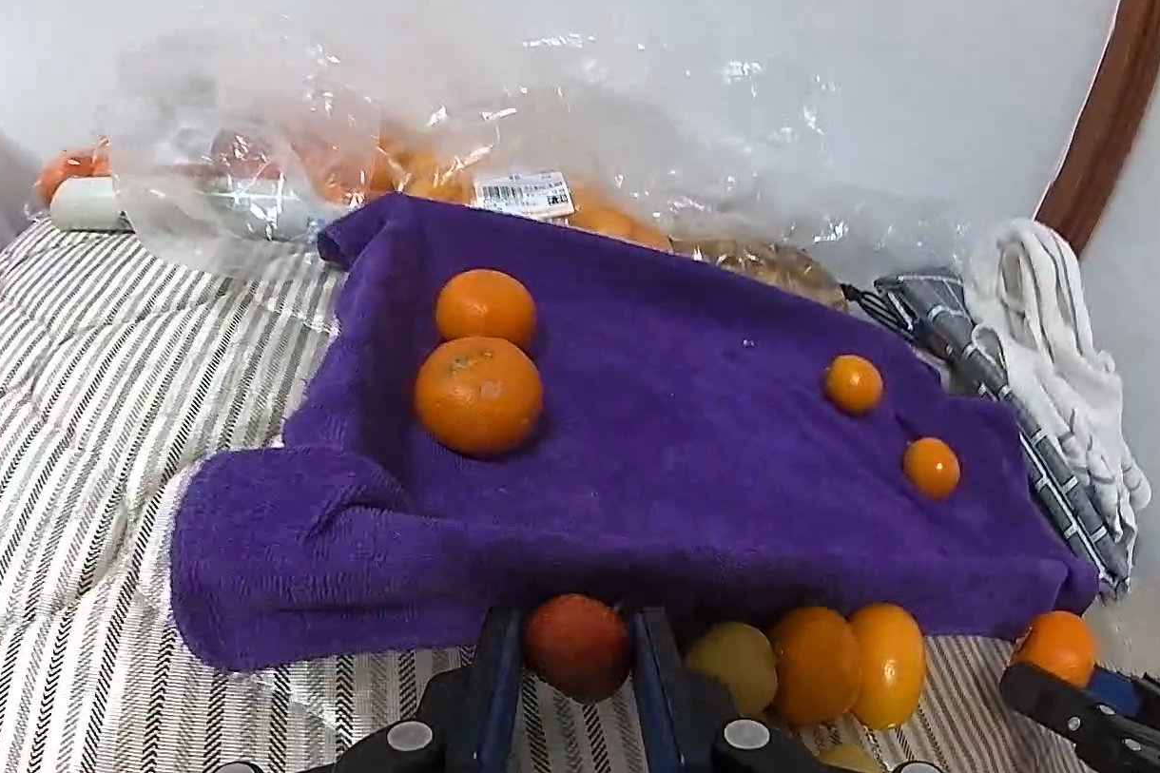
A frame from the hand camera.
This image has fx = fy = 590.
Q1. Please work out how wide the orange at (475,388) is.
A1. about 40 millimeters

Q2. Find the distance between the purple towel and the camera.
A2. about 223 millimeters

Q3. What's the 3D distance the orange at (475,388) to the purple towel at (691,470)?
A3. about 93 millimeters

